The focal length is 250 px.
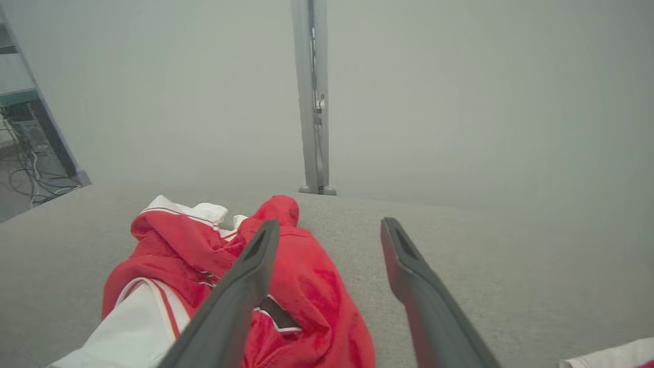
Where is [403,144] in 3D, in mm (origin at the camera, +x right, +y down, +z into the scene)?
(204, -157, 659)

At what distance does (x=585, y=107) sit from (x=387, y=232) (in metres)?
0.714

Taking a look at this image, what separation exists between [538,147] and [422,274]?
705 mm

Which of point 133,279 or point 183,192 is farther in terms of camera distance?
point 183,192

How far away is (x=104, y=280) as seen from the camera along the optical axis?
0.288 metres

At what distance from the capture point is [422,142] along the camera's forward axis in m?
0.644

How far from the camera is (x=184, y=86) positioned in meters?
0.713

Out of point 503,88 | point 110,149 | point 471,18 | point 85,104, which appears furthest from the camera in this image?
point 110,149

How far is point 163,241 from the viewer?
262 mm

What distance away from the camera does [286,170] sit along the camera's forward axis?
2.563 feet

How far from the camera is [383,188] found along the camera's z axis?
0.740 meters

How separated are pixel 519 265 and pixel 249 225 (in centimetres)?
32.7

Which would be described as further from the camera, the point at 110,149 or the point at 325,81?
the point at 110,149

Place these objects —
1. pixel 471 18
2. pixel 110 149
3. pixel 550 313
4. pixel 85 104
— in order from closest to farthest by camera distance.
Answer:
pixel 550 313, pixel 471 18, pixel 85 104, pixel 110 149

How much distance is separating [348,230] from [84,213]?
45.7 cm

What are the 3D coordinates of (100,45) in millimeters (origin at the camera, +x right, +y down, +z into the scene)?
(-659, -467, 703)

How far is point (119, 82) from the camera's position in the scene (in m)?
0.753

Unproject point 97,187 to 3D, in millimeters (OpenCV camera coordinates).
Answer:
(-504, -38, 542)

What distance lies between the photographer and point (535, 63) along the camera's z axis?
0.500 meters

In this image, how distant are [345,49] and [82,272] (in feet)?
2.076

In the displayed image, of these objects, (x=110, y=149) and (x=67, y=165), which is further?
(x=67, y=165)

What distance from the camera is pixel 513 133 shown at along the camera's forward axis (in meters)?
0.576

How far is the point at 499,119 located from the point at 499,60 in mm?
126
